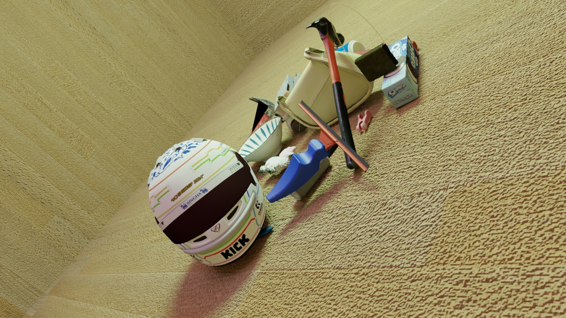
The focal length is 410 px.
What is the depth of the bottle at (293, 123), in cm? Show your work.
Edges: (284, 115), (304, 130)
True size: about 7.3 cm
Size in the image = sqrt((304 - 284)^2 + (130 - 115)^2) = 25 px
Distance from the camera = focal length * true size / size in the image = 410 * 7.3 / 25 = 119.7 cm
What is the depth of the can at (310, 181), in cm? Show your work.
Edges: (329, 160), (294, 198)
True size: about 10.8 cm
Size in the image = sqrt((329 - 294)^2 + (198 - 160)^2) = 52 px
Distance from the camera = focal length * true size / size in the image = 410 * 10.8 / 52 = 85.2 cm
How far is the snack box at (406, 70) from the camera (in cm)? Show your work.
Edges: (401, 38), (400, 107)
True size: about 15.0 cm
Size in the image = sqrt((401 - 400)^2 + (107 - 38)^2) = 69 px
Distance from the camera = focal length * true size / size in the image = 410 * 15.0 / 69 = 89.1 cm
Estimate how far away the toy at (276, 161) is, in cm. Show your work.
Edges: (265, 173), (295, 146)
True size: about 10.2 cm
Size in the image = sqrt((295 - 265)^2 + (173 - 146)^2) = 40 px
Distance from the camera = focal length * true size / size in the image = 410 * 10.2 / 40 = 104.5 cm
